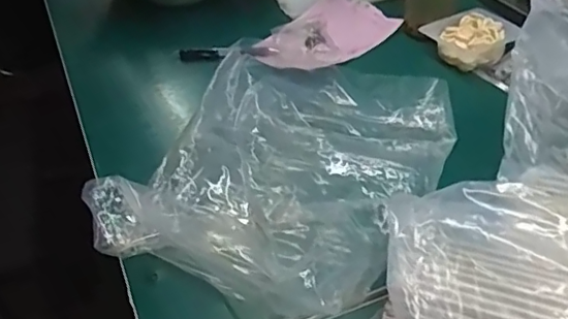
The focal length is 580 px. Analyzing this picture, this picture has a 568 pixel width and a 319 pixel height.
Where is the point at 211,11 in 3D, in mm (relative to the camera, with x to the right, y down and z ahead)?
(-120, -242, 948)

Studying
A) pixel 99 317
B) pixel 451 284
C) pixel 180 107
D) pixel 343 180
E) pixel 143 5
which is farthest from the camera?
pixel 99 317

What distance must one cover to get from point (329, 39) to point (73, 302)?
2.400ft

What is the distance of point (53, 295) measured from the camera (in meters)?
1.085

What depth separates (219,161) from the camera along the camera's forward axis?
578 mm

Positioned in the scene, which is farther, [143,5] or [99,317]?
[99,317]

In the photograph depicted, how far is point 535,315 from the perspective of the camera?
0.357 m

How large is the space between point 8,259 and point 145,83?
38.2cm

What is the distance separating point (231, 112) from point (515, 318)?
0.395 m

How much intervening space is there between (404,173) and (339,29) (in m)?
0.311

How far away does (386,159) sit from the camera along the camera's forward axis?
22.63 inches

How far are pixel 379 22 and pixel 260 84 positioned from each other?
216 millimetres

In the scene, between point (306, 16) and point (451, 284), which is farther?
point (306, 16)

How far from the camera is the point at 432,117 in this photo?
23.52 inches

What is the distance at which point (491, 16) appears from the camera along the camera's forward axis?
2.386 ft

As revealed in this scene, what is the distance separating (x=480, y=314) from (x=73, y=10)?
753mm

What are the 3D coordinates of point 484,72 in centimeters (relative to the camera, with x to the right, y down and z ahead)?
(23.5, -10.1, 68.8)

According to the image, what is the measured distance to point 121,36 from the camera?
908 mm

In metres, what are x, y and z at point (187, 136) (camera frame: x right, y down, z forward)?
(-0.099, -0.023, 0.589)

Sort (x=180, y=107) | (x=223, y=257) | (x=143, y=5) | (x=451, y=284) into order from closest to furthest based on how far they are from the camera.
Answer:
(x=451, y=284), (x=223, y=257), (x=180, y=107), (x=143, y=5)

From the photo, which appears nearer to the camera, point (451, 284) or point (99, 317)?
point (451, 284)

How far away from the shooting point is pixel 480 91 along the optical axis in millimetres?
722

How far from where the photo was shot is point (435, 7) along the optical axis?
0.740 metres
